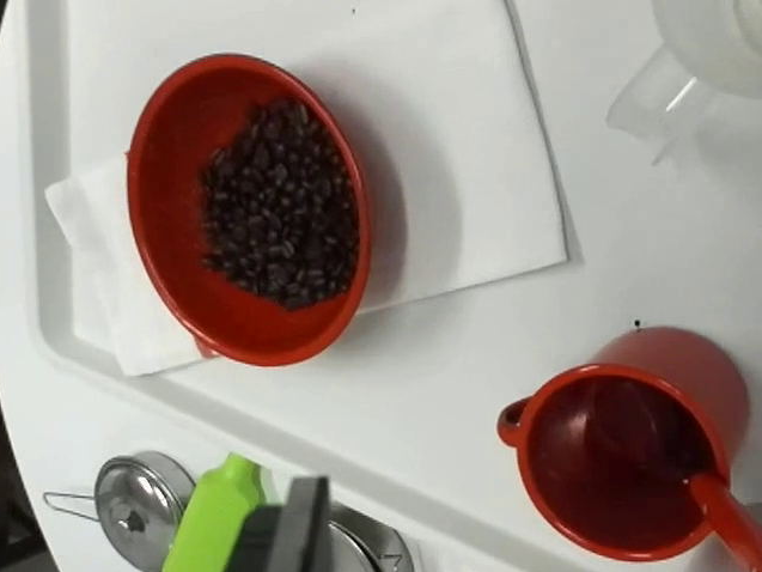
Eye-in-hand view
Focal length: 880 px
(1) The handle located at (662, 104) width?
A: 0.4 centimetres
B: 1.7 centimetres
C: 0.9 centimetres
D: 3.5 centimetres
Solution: D
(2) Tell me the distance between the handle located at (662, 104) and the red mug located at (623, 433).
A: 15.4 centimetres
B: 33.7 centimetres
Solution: A
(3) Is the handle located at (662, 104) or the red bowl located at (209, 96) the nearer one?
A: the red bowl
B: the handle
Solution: B
